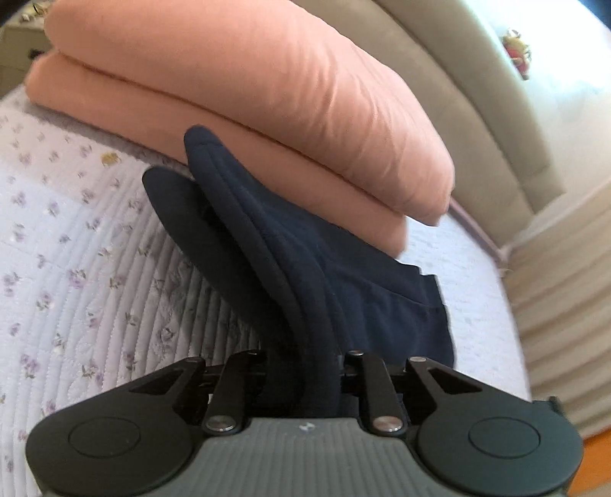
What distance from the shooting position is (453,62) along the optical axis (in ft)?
2.238

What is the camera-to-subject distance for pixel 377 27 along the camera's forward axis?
2.026 feet

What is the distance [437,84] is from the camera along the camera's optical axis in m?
0.753

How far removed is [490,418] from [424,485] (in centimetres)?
2.8

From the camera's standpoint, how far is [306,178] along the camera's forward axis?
336 millimetres

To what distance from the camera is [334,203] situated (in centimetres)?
36.2

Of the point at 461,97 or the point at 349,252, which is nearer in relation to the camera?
the point at 349,252

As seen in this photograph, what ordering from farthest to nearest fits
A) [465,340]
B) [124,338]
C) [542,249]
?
[542,249] > [465,340] > [124,338]

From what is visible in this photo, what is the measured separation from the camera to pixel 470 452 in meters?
0.042

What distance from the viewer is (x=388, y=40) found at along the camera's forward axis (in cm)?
64.9

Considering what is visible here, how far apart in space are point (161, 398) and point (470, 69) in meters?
1.115

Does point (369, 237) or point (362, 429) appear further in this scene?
point (369, 237)

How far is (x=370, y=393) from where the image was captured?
7.3cm

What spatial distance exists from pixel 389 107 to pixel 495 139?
3.087 ft

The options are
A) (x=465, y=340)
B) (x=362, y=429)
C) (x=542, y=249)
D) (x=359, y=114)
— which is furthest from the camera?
(x=542, y=249)

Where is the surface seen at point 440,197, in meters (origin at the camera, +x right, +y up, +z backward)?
(0.192, 0.095, -0.377)

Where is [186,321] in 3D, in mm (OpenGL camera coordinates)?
(-104, -50, -219)

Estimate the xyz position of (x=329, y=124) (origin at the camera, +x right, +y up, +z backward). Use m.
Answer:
(0.022, 0.154, -0.292)

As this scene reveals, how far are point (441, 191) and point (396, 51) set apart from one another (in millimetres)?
637

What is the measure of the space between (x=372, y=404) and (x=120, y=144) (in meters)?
0.343

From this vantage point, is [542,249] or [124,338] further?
[542,249]

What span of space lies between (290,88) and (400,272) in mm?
291

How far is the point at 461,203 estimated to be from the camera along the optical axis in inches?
44.91
